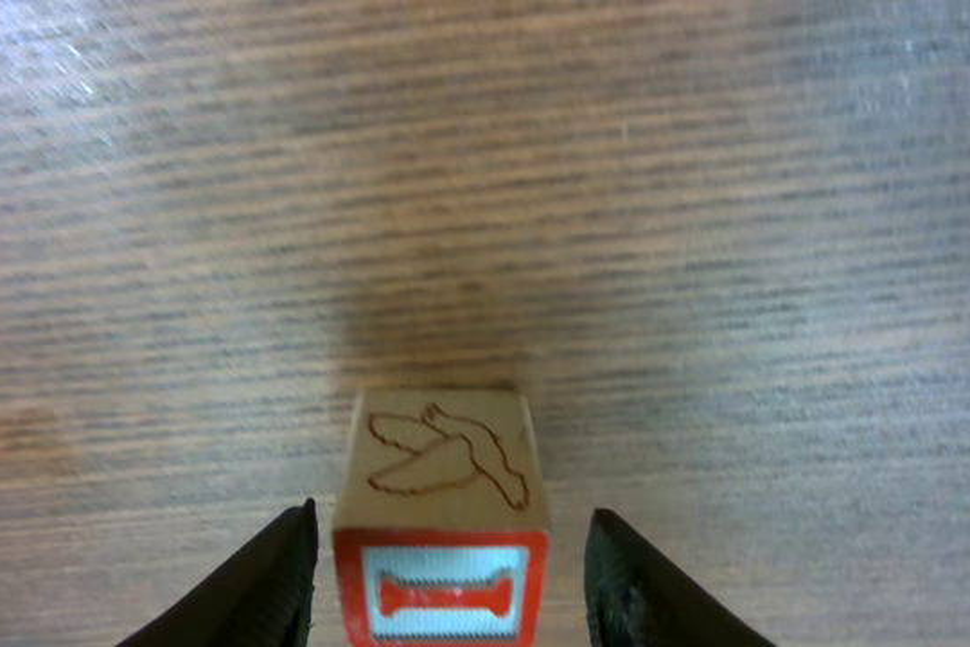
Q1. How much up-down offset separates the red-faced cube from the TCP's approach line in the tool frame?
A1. up 1.5 centimeters

